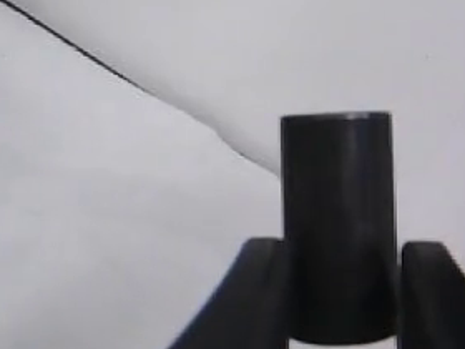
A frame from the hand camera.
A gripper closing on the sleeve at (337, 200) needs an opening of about 1.5 centimeters.
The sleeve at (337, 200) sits 11.3 centimeters from the camera.
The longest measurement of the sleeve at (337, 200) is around 3.2 centimeters.
